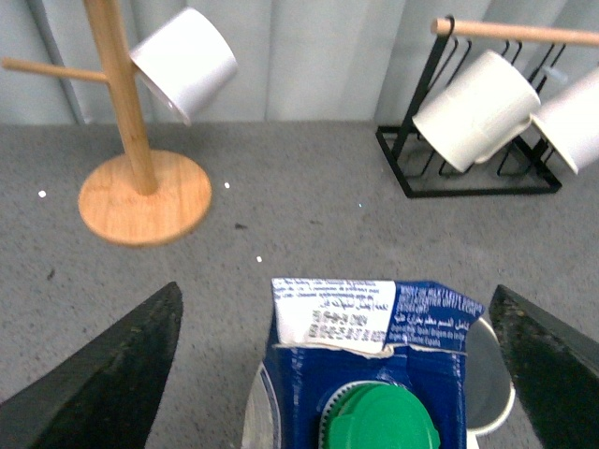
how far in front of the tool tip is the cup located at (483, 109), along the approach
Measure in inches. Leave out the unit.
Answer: 11.7
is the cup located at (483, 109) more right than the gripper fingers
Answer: yes
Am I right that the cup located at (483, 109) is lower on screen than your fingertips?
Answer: no
